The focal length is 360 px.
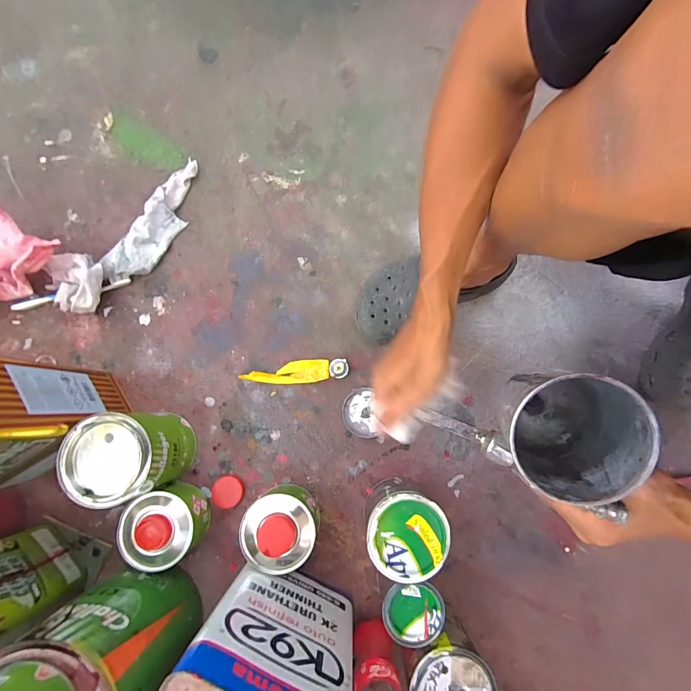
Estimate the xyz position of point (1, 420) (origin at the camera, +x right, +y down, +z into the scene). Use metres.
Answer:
(-0.337, 0.075, 0.363)

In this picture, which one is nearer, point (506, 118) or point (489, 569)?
point (506, 118)

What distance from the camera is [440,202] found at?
1.042 feet

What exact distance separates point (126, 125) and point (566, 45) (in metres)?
0.746

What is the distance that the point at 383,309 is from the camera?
1.790 feet

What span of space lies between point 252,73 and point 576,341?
2.447 feet

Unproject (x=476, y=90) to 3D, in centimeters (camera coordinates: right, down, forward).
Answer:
(9.9, -19.1, 26.9)

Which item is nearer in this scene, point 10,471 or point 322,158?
point 10,471

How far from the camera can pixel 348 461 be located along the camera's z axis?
21.92 inches

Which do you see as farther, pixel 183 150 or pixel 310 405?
pixel 183 150

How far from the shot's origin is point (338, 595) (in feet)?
1.642

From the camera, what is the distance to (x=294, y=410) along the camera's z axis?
570 millimetres

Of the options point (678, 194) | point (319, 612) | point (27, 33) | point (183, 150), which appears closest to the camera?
point (678, 194)

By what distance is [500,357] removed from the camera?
0.571 m

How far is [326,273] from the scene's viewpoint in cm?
60.5

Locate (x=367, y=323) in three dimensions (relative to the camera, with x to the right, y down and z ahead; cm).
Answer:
(3.5, -3.2, 54.3)

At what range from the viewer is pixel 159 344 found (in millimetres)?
600

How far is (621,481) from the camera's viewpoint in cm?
21.5

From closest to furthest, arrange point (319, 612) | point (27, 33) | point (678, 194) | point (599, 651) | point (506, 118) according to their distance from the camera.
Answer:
point (678, 194) < point (506, 118) < point (319, 612) < point (599, 651) < point (27, 33)

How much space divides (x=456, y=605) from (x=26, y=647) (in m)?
0.516

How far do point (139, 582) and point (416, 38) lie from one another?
99.4 cm

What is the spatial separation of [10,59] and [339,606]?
111.6 centimetres

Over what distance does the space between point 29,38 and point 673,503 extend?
47.68 inches
